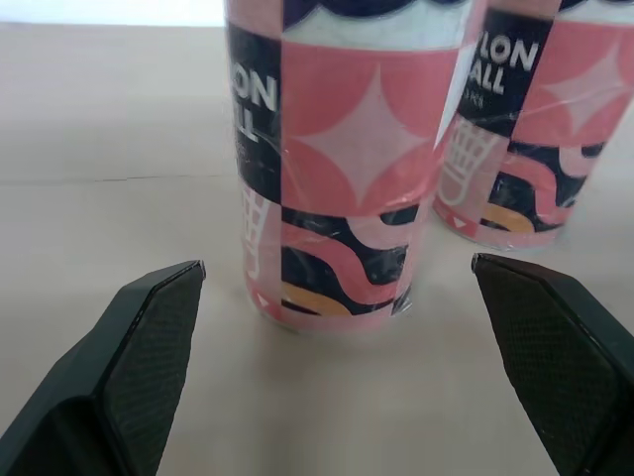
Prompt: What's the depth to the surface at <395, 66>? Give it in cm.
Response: The camera is 7.9 centimeters from the surface at <395, 66>.

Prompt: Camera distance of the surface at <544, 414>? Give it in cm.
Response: Around 7.2 centimeters.

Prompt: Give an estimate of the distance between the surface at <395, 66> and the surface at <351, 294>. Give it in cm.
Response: About 6.5 centimeters, straight-line.

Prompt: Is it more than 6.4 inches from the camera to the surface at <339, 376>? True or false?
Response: false

